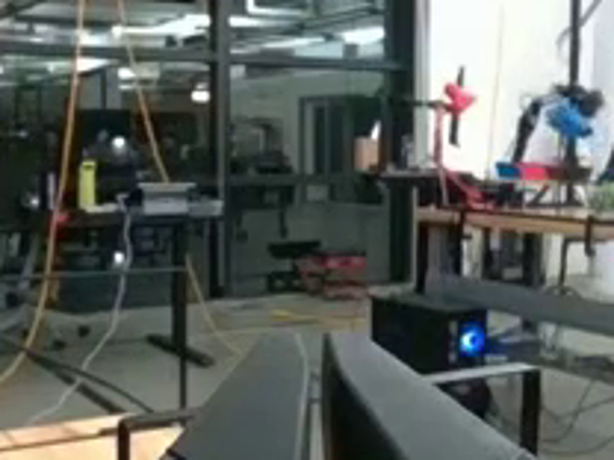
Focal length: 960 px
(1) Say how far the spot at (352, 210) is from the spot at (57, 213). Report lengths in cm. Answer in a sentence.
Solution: From the spot at (352, 210) to the spot at (57, 213) it is 197.8 cm.
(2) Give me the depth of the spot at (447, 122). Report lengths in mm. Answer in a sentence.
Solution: The spot at (447, 122) is at a depth of 4096 mm.
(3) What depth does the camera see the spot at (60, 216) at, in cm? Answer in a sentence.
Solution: In this image, the depth of the spot at (60, 216) is roughly 438.9 cm.
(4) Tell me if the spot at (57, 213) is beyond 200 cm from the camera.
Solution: Yes.
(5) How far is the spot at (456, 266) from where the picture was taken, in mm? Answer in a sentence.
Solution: Along the camera's viewing axis, the spot at (456, 266) is 4100 mm out.
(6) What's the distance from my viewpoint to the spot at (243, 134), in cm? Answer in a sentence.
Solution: The depth of the spot at (243, 134) is 542.6 cm.
